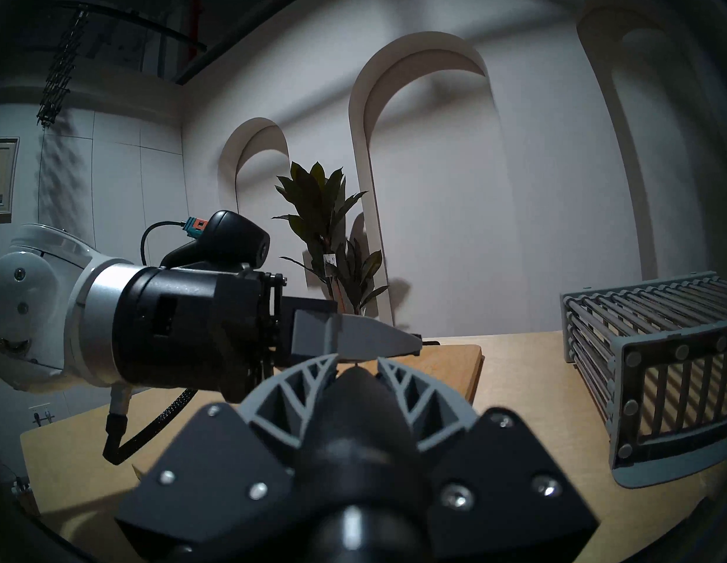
If I'm looking through this camera, how far away is the surface at (176, 55)?
Approximately 283 centimeters.
Give the 3D distance separating the surface at (471, 107) and the surface at (294, 258).
Approximately 153 centimeters.
The surface at (176, 55) is how far from the surface at (375, 151)?
Approximately 324 centimeters.
